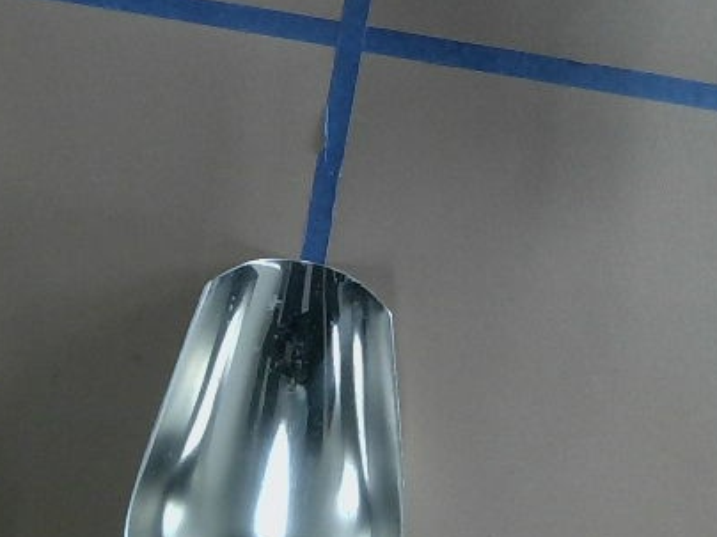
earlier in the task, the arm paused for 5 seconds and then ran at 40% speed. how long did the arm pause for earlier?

it paused for 5 seconds.

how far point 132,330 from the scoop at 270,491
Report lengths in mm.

83

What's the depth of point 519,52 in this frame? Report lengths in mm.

321

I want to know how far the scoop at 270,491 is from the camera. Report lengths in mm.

295

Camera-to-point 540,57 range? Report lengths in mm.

321

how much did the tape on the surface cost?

i can't tell what it cost from a photo.

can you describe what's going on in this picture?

a shiny metal scoop sticks in from the bottom of the view, over a plain grey-brown surface. two strips of blue tape cross near the top, and one of them runs down to the scoop's tip. there's nothing else lying on the surface.

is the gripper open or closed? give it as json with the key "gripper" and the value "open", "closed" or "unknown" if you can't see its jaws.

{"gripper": "unknown"}

